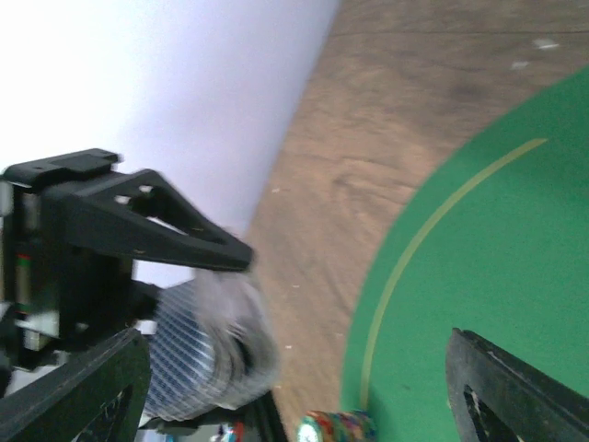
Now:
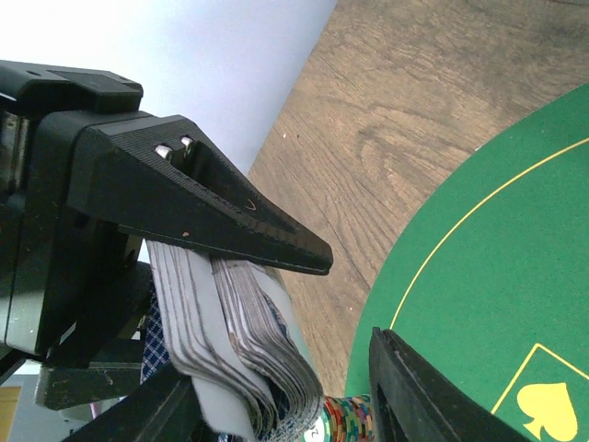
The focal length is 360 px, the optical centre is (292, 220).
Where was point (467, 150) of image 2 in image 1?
[413, 187]
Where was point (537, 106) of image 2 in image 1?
[457, 146]
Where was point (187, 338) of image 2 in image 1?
moved
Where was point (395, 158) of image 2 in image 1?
[362, 200]
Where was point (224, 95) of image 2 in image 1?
[220, 161]
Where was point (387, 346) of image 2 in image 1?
on the gripper
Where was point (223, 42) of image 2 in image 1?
[216, 118]
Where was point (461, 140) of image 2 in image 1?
[408, 179]
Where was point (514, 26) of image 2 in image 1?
[435, 88]
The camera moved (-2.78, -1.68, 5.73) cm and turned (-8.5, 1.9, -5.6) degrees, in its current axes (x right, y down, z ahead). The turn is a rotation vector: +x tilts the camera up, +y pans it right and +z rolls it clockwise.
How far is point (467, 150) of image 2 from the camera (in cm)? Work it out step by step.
Same point in image 1: (413, 187)
Lens distortion: small
With the camera's turn undone = (413, 187) rotated by (8.5, -1.9, 5.6) degrees = (408, 144)
Parallax in x = 408 − 467 = -59 px
Pixels from centre = 408 − 292 = 116 px
Depth = (focal length × move right − pixels from centre × move ahead) / parallax = (360 × (-2.78) − 116 × 5.73) / (-59) = (-1000.8 − 664.68) / (-59) = -1665.48 / (-59) = 28.2 cm
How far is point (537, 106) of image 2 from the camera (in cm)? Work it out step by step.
Same point in image 1: (457, 146)
Lens distortion: small
With the camera's turn undone = (457, 146) rotated by (8.5, -1.9, 5.6) degrees = (458, 106)
Parallax in x = 458 − 537 = -79 px
Pixels from centre = 458 − 292 = 166 px
Depth = (focal length × move right − pixels from centre × move ahead) / parallax = (360 × (-2.78) − 166 × 5.73) / (-79) = (-1000.8 − 951.18) / (-79) = -1951.98 / (-79) = 24.7 cm
